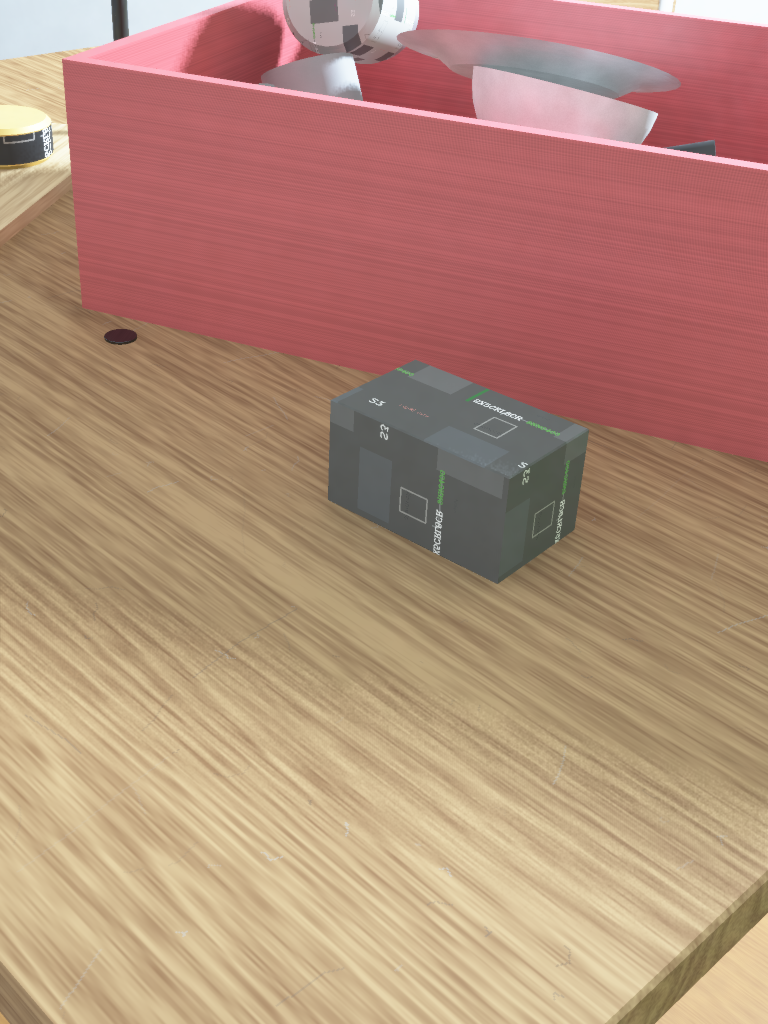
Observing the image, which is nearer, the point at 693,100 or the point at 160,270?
the point at 160,270

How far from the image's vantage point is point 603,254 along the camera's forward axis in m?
0.75

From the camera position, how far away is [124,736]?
544 mm

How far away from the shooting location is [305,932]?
462mm

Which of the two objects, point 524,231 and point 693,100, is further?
point 693,100

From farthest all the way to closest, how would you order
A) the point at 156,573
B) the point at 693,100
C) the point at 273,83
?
the point at 693,100, the point at 273,83, the point at 156,573

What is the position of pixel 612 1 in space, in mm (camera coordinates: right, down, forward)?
(472, -1054, 2683)

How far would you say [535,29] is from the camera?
108.7 centimetres

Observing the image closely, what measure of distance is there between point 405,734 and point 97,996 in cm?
17.2

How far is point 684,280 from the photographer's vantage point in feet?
2.42

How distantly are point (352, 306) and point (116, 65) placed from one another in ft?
0.69

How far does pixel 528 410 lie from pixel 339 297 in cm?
20.4

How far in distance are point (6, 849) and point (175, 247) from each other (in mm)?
480

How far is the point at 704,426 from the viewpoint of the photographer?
77.6 cm

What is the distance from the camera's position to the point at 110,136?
83.9 cm

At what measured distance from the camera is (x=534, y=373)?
0.80 meters

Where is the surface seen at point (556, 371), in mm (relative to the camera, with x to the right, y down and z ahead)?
(106, -86, 796)

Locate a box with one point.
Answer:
(456, 467)
